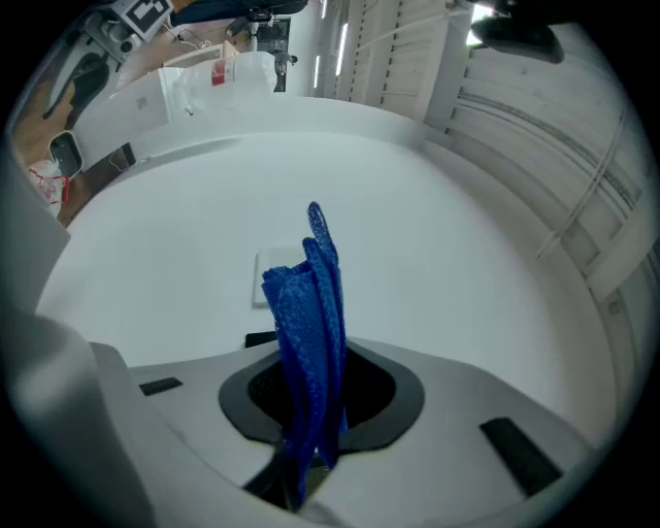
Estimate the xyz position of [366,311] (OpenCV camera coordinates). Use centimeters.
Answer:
(4.4, 6.1, 17.9)

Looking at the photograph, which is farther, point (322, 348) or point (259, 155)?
point (259, 155)

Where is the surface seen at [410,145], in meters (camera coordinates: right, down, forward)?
(0.669, -0.951, 1.029)

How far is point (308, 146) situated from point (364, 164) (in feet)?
0.960

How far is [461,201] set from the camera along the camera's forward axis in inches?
18.14

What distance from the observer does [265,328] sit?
6.03 inches

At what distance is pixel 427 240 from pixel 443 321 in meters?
0.164

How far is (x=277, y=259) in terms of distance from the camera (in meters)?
0.206

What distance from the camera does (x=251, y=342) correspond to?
0.443 feet

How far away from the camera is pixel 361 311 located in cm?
17.8

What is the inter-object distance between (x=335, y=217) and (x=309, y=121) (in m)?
1.075

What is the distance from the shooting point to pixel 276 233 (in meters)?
0.245

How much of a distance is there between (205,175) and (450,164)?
133.0 centimetres

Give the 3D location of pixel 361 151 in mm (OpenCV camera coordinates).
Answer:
(151, -529, 652)

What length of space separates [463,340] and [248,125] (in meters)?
1.441

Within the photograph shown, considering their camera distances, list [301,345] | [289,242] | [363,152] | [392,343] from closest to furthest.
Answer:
[301,345], [392,343], [289,242], [363,152]

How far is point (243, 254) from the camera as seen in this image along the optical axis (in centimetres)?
21.2

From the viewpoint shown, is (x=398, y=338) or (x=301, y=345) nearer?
(x=301, y=345)

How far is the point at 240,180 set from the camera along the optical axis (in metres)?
0.360

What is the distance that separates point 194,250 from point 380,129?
4.527ft

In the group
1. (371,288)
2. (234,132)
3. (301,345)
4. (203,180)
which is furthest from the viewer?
(234,132)

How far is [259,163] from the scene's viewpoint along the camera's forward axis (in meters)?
0.449
